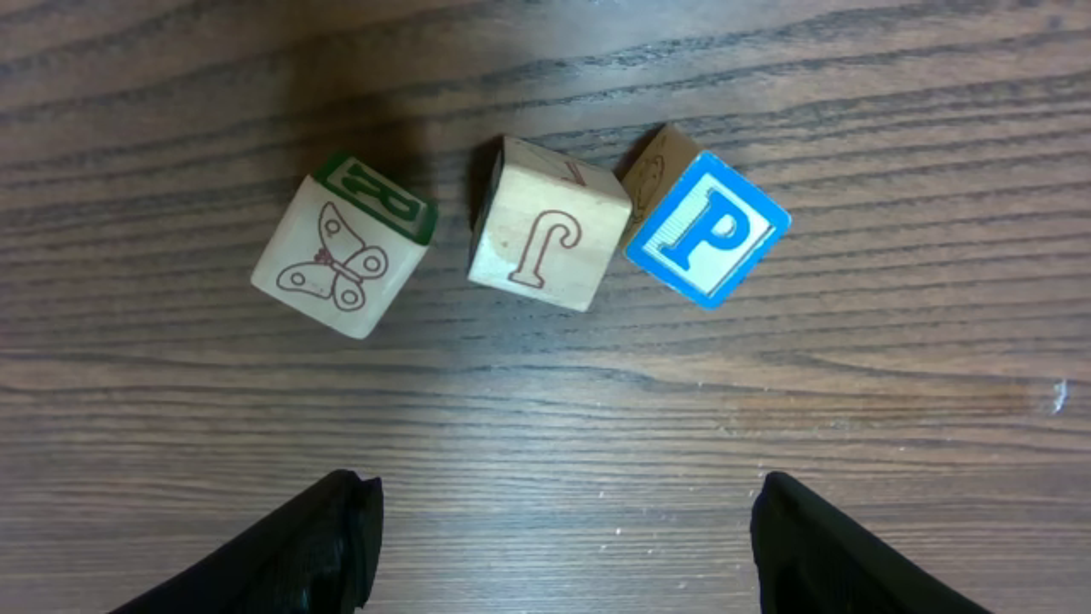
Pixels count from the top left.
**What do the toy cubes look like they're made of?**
The toy cubes look like they are made of wood.

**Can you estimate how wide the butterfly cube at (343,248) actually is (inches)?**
1.1

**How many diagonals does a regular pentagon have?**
Five diagonals

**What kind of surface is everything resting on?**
Everything is resting on a dark brown surface with a wood grain.

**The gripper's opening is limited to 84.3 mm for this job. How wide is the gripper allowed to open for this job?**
The gripper is allowed to open up to 84.3 mm.

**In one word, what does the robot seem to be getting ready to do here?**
Grasping

